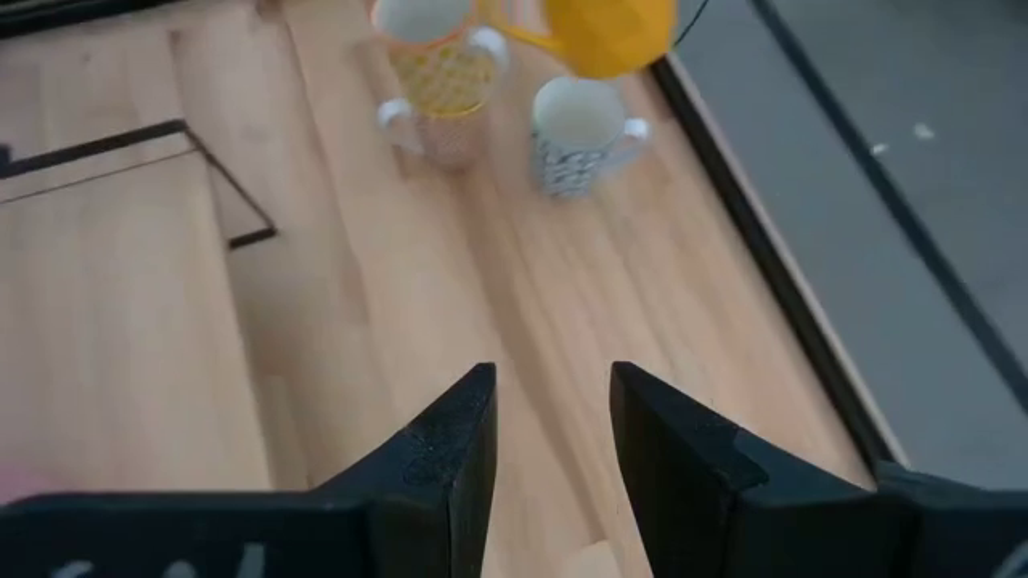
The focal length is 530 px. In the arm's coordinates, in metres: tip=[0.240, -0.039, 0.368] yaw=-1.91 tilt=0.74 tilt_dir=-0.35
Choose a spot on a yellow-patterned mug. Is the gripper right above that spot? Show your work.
Yellow-patterned mug: at (447, 53)
Spot straight below the gripper: (516, 475)
Gap right in the image ≈ -0.059 m
Gap up in the image ≈ 0.299 m
Image right, in the arm's axes = (cos(yaw), sin(yaw)) = (cos(-1.91), sin(-1.91)) = (-0.333, -0.943)
Image up, in the arm's axes = (-sin(yaw), cos(yaw)) = (0.943, -0.333)
Move = gap right × image right + gap up × image up = -0.059 × (-0.333, -0.943) + 0.299 × (0.943, -0.333) = (0.302, -0.044) m
New position = tip + move = (0.240, -0.039) + (0.302, -0.044) = (0.542, -0.083) m
Distance to move = √(0.302² + (-0.044)²) = 0.305 m
Lined up (within 0.02 m)? 0.305 ≥ 0.02, so no
